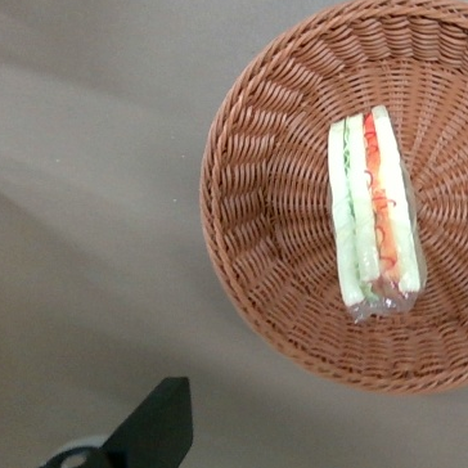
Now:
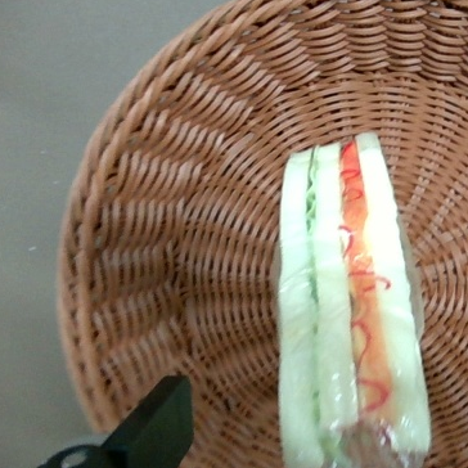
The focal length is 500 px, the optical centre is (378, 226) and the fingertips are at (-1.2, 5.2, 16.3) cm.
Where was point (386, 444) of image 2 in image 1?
[395, 287]
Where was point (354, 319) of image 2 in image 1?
[376, 225]
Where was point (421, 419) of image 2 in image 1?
[414, 274]
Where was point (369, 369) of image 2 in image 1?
[385, 251]
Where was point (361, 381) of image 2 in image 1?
[381, 257]
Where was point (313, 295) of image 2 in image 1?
[351, 213]
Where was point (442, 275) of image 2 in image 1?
[438, 195]
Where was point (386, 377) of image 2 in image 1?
[393, 254]
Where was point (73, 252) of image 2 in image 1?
[208, 200]
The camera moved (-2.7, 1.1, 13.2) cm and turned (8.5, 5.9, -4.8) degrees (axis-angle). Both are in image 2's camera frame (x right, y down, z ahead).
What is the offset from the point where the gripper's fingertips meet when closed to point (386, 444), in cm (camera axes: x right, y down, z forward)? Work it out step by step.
Match in image 1: (395, 287)
Lens distortion: small
Without the rotation = (395, 287) rotated by (-8.5, -5.9, 4.8) degrees = (335, 364)
Parallax in y = 364 - 444 = -80 px
Pixels from centre = 364 - 226 = 138 px
Depth = (focal length * move down - pixels from centre * move ahead) / parallax = (500 * 1.1 - 138 * 13.2) / (-80) = (550 - 1821.6) / (-80) = -1271.6 / (-80) = 15.9 cm
Right of the camera = (x - centre x) * depth / focal length = (386 - 378) * 15.9 / 500 = 0.3 cm
Down from the camera = (y - centre y) * depth / focal length = (444 - 226) * 15.9 / 500 = 6.9 cm
Offset = (right, down, depth) - fingertips = (0.3, 6.9, 15.9) - (-1.2, 5.2, 16.3) = (1.5, 1.7, -0.4) cm
Between the fingers? maybe
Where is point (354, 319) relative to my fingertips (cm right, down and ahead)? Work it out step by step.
Match in image 1: (376, 225)
Lens distortion: small
Without the rotation = (376, 225) rotated by (-8.5, -5.9, 4.8) degrees = (321, 298)
Parallax in x = 321 - 354 = -33 px
Pixels from centre = 321 - 378 = -57 px
Depth = (focal length * move right - pixels from centre * move ahead) / parallax = (500 * (-2.7) - (-57) * 13.2) / (-33) = (-1350 - (-752.4)) / (-33) = -597.6 / (-33) = 18.1 cm
Right of the camera = (x - centre x) * depth / focal length = (354 - 378) * 18.1 / 500 = -0.9 cm
Down from the camera = (y - centre y) * depth / focal length = (319 - 226) * 18.1 / 500 = 3.4 cm
Offset = (right, down, depth) - fingertips = (-0.9, 3.4, 18.1) - (-1.2, 5.2, 16.3) = (0.3, -1.8, 1.8) cm
Between the fingers? no
